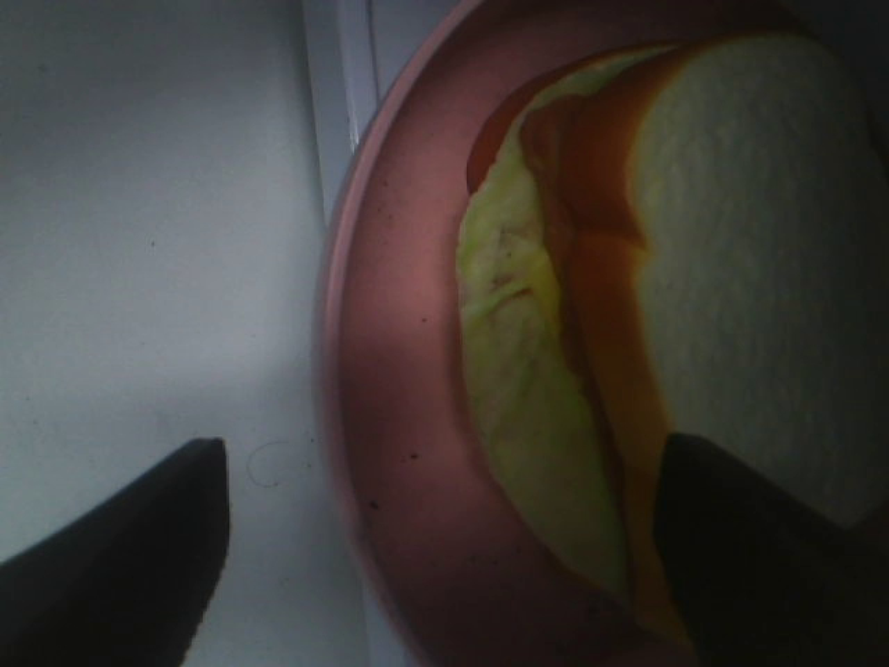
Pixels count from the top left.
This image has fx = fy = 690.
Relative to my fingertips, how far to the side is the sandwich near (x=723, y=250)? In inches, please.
2.6 inches to the right, more or less.
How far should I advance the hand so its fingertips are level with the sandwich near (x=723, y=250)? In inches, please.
2.1 inches more.
